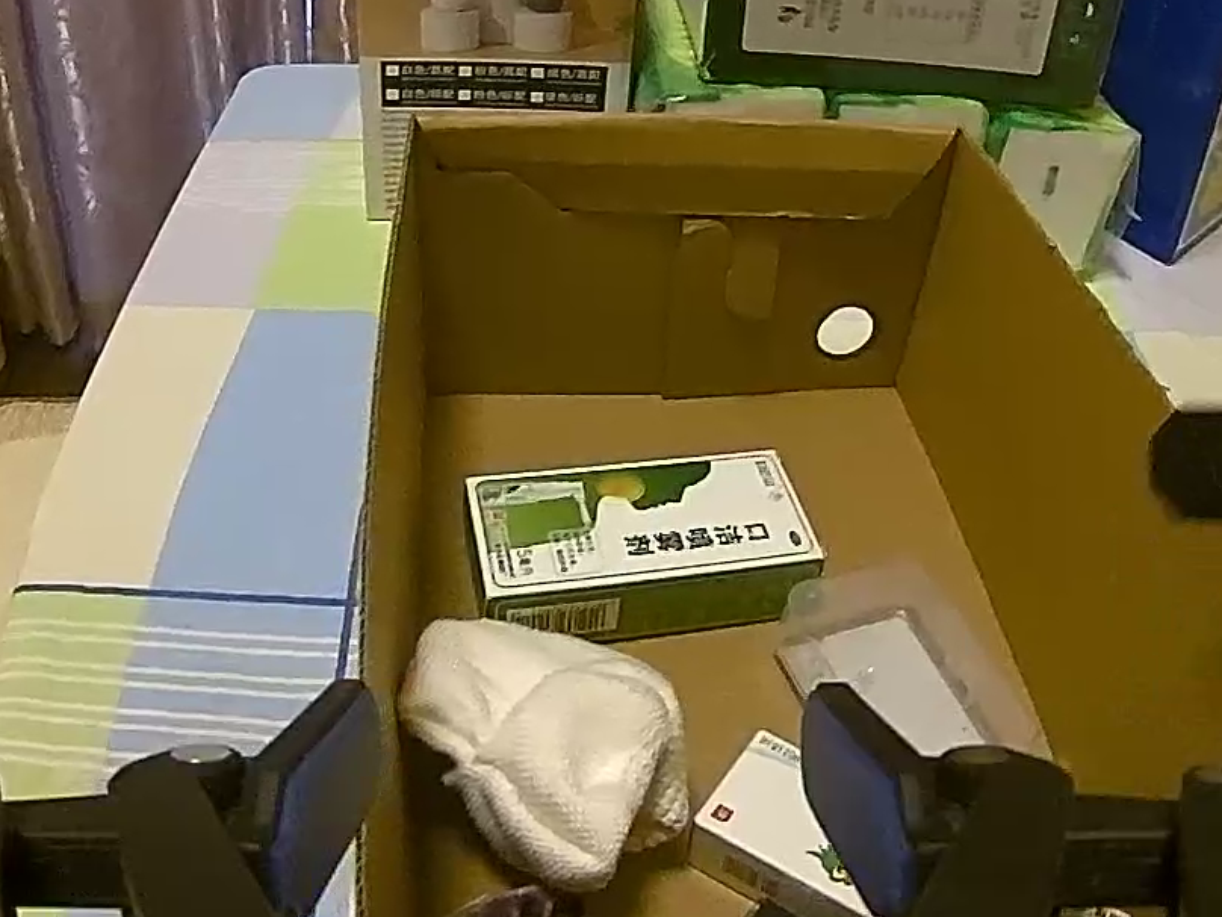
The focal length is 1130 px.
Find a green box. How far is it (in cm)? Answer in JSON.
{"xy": [655, 543], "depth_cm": 37.4}
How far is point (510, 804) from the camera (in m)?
0.27
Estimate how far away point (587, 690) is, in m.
0.29
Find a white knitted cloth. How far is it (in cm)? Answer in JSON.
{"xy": [563, 736], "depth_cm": 28.0}
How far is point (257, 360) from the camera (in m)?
0.49
